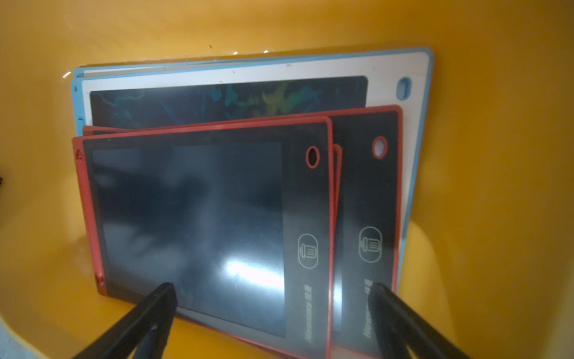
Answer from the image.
Going from the top of the image toward the bottom, which do you get to later: the top red writing tablet at (x=198, y=223) or the blue-and-white tablet at (x=230, y=93)?
A: the blue-and-white tablet B: the top red writing tablet
B: the top red writing tablet

Suppose a hand presses on the camera-view right side of the top red writing tablet at (x=198, y=223) and shoves it sideways; will the top red writing tablet at (x=198, y=223) go toward the gripper or away from the gripper?
A: toward the gripper B: away from the gripper
B: away from the gripper

